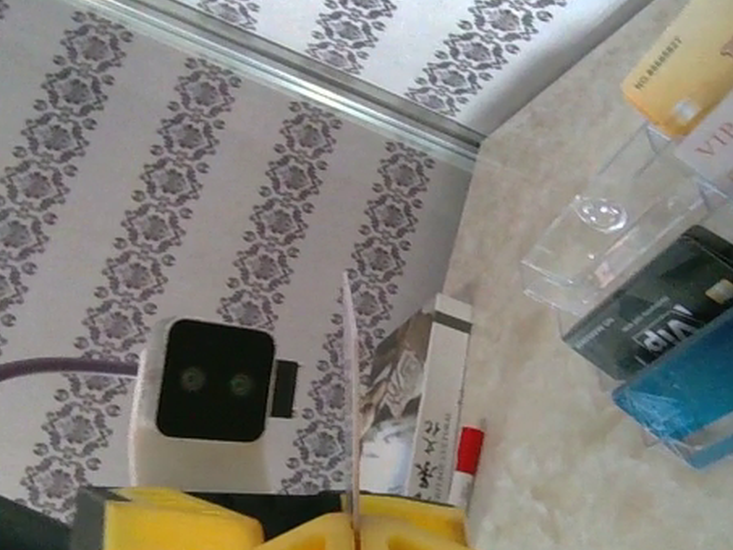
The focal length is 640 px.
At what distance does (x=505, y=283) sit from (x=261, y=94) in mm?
405

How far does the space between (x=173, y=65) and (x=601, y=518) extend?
0.679 metres

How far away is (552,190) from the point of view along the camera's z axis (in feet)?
1.884

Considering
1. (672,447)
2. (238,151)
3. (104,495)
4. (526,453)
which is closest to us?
(104,495)

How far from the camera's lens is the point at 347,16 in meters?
0.706

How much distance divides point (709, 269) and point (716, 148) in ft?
0.166

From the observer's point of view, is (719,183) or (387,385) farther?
(387,385)

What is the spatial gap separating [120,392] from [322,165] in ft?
1.192

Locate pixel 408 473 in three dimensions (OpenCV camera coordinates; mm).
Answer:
(37, 174, 552)

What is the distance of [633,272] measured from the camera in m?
0.304

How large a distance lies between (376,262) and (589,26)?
13.87 inches

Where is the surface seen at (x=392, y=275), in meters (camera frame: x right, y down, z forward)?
(0.032, 0.002, 0.809)

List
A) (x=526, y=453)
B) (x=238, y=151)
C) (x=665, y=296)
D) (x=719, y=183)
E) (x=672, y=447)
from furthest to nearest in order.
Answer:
(x=238, y=151) > (x=526, y=453) > (x=672, y=447) > (x=665, y=296) > (x=719, y=183)

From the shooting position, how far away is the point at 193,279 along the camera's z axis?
0.737 metres

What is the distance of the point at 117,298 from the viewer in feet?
2.321

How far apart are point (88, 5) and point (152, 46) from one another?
8.5cm

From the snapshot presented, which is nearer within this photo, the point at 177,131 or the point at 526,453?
the point at 526,453

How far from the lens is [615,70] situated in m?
0.541

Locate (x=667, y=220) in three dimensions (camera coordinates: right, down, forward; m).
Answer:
(0.134, -0.024, 0.287)

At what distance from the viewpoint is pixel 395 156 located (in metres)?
0.841

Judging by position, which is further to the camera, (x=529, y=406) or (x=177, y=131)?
(x=177, y=131)

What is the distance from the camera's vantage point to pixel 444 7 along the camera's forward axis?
0.652 metres

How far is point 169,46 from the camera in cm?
77.8
